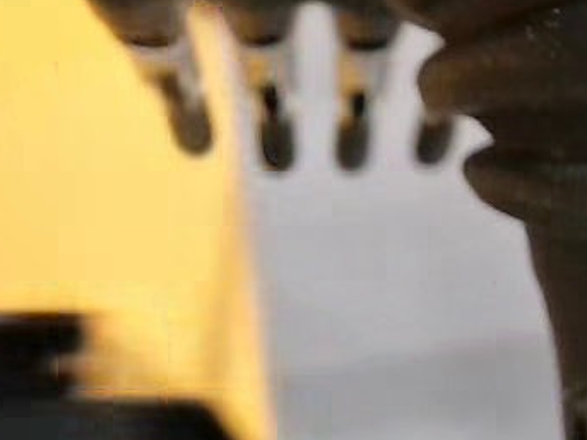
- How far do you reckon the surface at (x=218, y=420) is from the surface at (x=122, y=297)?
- around 5.5 centimeters
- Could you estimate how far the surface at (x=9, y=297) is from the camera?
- around 14.3 centimeters
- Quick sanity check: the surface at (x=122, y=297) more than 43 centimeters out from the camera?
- no
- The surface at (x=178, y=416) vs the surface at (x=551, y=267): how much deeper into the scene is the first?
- around 9.4 centimeters
